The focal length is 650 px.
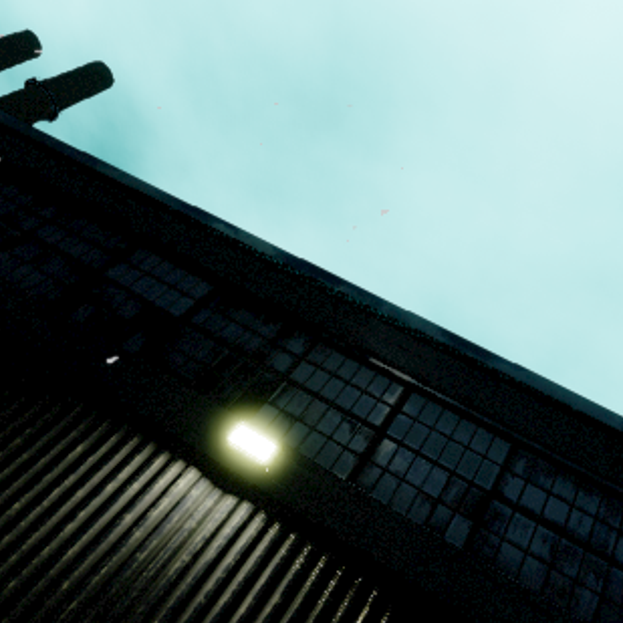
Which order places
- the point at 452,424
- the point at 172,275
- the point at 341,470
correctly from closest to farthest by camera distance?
the point at 341,470 → the point at 452,424 → the point at 172,275

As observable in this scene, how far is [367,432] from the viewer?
6624mm

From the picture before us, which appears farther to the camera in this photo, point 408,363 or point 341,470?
point 408,363

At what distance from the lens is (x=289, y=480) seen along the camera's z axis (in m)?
6.03

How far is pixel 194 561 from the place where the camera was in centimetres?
546

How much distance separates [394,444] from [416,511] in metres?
0.73

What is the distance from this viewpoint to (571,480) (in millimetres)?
6383

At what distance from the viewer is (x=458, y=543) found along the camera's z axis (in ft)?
19.2

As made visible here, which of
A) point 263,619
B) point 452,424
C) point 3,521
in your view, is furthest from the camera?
point 452,424

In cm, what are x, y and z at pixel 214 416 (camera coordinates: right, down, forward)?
(-93, 103, 646)

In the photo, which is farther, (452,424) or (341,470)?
(452,424)

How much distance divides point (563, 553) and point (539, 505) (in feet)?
1.60

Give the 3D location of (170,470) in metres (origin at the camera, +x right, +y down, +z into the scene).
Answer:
(-1.26, 1.44, 6.02)

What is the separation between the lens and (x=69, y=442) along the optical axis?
616 centimetres

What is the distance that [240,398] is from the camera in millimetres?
6816

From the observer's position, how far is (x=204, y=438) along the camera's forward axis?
6.28 meters

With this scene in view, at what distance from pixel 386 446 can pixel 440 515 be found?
86cm

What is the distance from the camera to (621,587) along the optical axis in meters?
5.66

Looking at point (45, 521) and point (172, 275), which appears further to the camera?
point (172, 275)

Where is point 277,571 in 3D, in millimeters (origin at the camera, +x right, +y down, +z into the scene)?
(-265, 2145, 5445)

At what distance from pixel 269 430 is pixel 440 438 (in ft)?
5.77

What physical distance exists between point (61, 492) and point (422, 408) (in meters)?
3.54

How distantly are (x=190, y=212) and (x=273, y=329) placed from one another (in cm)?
208
